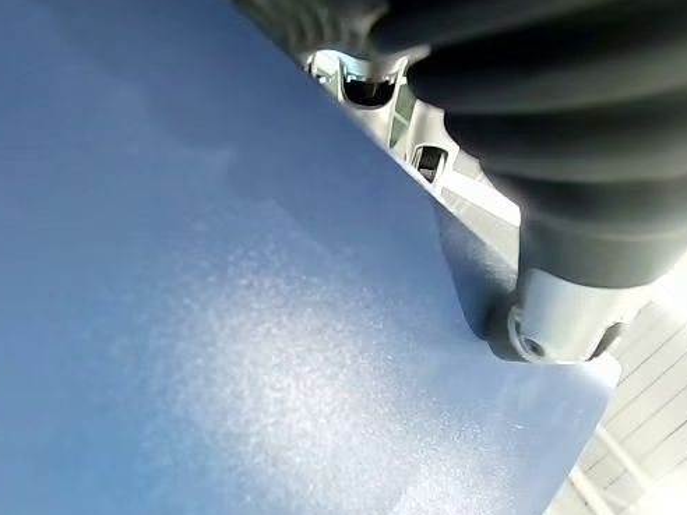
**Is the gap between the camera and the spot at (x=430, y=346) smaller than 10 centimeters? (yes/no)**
No

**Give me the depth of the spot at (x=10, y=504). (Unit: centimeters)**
About 7.9 centimeters

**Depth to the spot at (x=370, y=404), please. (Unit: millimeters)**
About 120 millimeters

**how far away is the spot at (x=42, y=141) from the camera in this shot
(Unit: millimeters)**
About 71 millimeters

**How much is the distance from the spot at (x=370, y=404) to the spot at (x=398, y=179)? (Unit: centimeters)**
About 6.1 centimeters

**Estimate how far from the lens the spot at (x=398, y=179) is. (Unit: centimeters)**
About 10.6 centimeters

